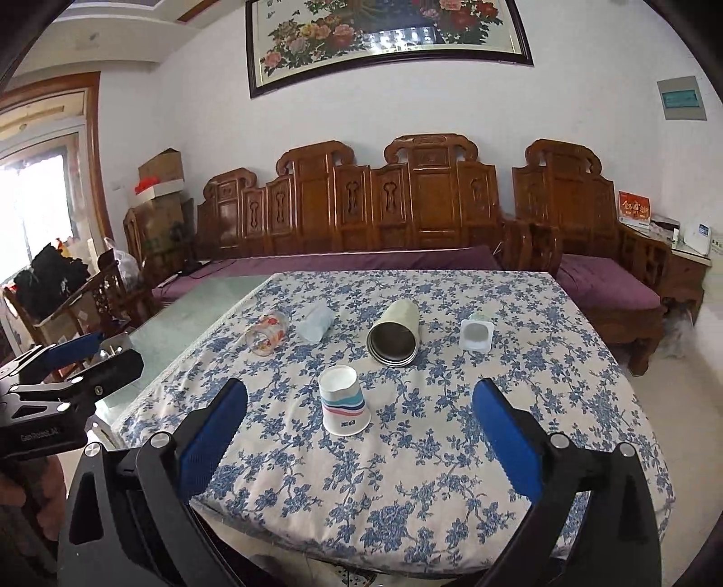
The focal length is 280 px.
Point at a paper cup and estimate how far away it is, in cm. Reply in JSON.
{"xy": [345, 410], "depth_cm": 35.6}
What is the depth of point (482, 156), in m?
1.301
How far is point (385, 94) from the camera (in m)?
1.286
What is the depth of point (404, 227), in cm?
149.9
